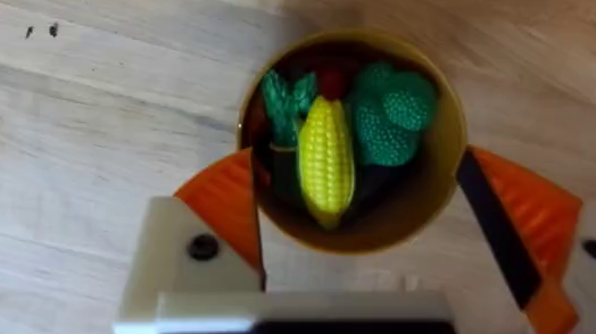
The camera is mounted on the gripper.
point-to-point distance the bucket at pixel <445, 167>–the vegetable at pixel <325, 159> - 3 in
